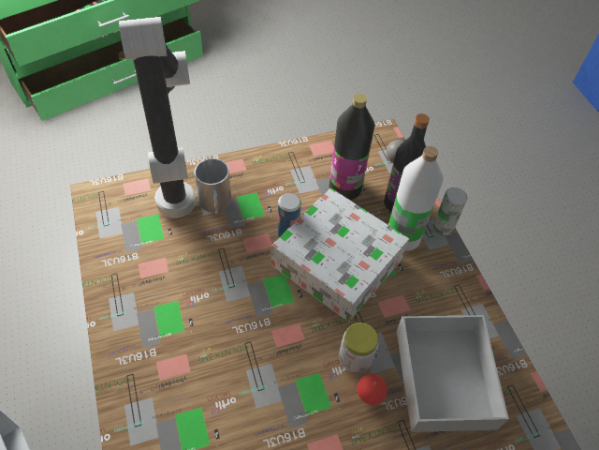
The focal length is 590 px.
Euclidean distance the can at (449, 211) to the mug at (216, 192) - 0.56 m.
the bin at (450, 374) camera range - 1.27 m.
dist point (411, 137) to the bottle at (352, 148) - 0.14 m.
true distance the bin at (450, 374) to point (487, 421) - 0.14 m.
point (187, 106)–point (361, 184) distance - 1.57 m.
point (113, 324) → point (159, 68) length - 0.56 m.
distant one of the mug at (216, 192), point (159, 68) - The mug at (216, 192).
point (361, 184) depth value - 1.51 m.
